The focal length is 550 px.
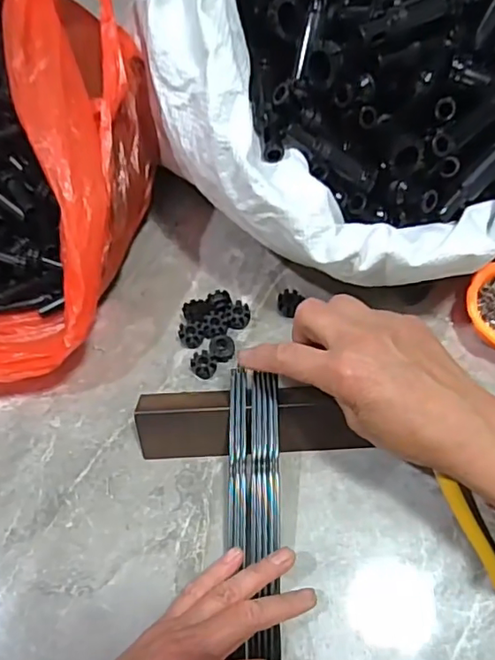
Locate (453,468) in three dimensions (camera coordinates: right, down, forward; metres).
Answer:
(0.118, 0.079, 0.297)

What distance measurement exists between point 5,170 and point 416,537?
39.8 centimetres

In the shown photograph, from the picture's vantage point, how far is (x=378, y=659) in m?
0.31

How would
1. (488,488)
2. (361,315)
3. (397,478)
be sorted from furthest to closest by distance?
(397,478) → (361,315) → (488,488)

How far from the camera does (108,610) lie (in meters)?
0.34

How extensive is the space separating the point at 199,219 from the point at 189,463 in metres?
0.22

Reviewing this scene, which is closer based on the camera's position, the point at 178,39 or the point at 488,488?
the point at 488,488

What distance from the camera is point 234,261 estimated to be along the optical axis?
47.8 cm

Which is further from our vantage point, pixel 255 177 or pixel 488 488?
pixel 255 177

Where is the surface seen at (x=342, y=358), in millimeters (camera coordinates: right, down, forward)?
(55, 19, 317)

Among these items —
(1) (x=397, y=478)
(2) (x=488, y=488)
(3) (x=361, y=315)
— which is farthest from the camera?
(1) (x=397, y=478)

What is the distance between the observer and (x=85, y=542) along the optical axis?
1.195ft

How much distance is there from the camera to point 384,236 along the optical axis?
0.37 meters

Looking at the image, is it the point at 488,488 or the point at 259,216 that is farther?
the point at 259,216

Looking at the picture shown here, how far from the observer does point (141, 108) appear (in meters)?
0.46

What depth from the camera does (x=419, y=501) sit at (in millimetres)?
368

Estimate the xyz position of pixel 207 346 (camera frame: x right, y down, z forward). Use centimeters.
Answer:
(-3.0, 1.7, 43.1)

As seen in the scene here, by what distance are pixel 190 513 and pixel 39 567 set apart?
0.11 m

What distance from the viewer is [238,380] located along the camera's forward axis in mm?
386

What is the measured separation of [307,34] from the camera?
0.40 m

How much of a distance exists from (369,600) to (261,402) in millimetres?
154

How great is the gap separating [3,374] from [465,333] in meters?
0.35

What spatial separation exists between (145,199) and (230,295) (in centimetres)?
9.9
